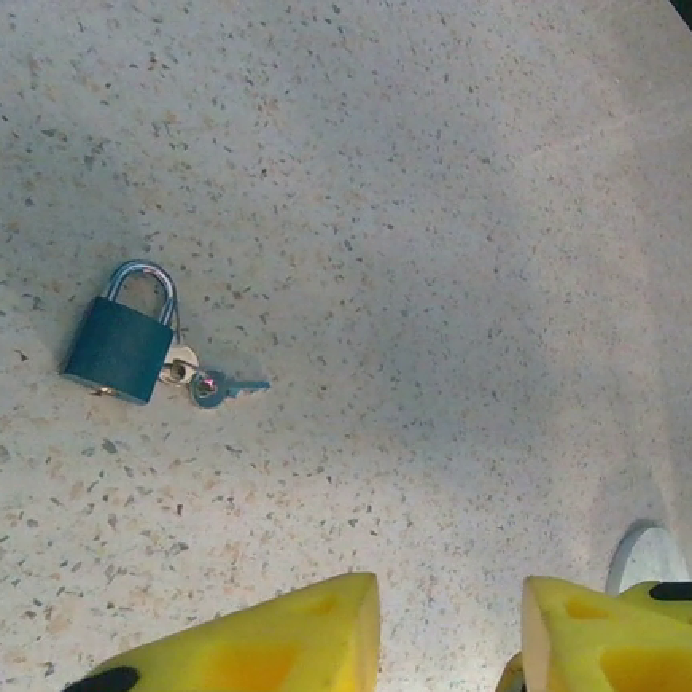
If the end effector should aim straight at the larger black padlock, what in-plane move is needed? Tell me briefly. Translate 9.5 centimeters left and 0.0 centimeters up.
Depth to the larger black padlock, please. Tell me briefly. That's 17.7 centimeters.
